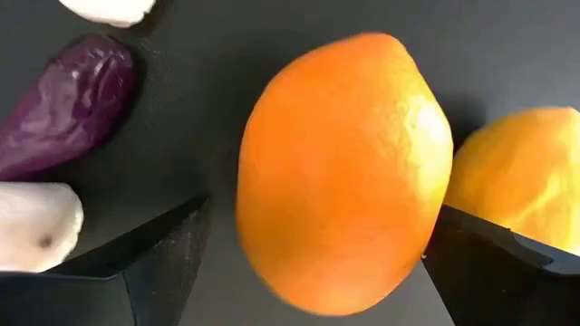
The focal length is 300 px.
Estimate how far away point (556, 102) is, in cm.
12.9
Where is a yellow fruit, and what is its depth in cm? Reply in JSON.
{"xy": [514, 184], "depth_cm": 9.1}
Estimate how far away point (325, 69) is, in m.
0.066
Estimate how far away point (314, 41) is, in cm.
10.1
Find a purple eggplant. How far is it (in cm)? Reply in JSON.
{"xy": [61, 120], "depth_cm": 8.1}
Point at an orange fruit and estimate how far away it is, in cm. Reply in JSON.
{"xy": [347, 153], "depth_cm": 6.4}
